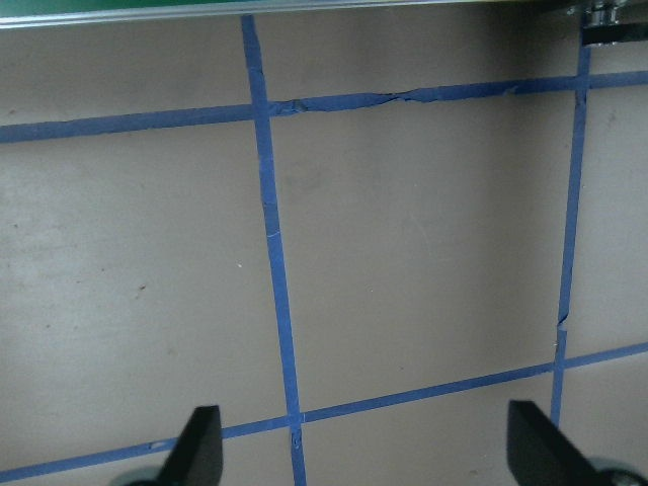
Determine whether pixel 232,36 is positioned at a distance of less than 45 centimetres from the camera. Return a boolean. true
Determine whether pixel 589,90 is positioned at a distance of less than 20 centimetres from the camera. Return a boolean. false
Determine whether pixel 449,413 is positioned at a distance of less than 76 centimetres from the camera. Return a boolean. true
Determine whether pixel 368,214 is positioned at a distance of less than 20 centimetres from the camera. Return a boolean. false
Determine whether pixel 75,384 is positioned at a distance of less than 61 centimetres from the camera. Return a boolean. true
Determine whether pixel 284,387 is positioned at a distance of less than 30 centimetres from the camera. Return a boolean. false
